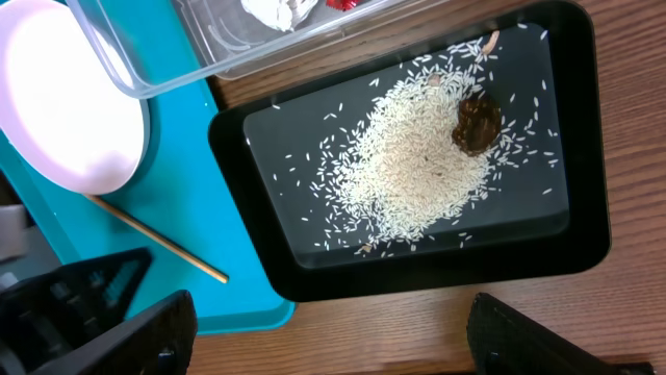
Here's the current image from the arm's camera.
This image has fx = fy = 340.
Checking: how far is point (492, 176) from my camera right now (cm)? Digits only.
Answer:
27.1
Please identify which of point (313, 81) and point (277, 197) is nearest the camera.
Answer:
point (313, 81)
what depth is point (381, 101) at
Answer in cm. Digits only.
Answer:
27.0
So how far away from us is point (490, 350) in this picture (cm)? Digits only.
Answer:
8.2
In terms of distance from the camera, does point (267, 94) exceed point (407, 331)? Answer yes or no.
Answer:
no
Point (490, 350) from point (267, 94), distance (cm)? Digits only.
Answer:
26.0
